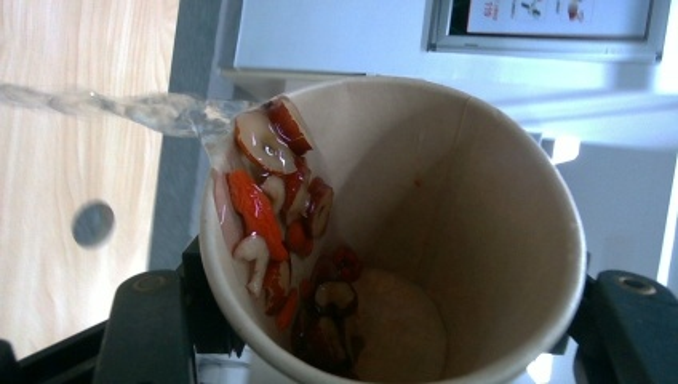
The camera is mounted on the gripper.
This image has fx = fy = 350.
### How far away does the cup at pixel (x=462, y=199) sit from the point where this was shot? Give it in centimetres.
12 cm

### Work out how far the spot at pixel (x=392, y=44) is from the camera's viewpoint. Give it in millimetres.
1406 mm

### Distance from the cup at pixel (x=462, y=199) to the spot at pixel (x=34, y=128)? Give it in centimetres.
36 cm

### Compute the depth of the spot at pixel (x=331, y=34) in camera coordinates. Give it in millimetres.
1460 mm

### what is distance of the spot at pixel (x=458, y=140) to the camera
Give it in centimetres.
11 cm

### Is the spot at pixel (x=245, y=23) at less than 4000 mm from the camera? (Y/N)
Y

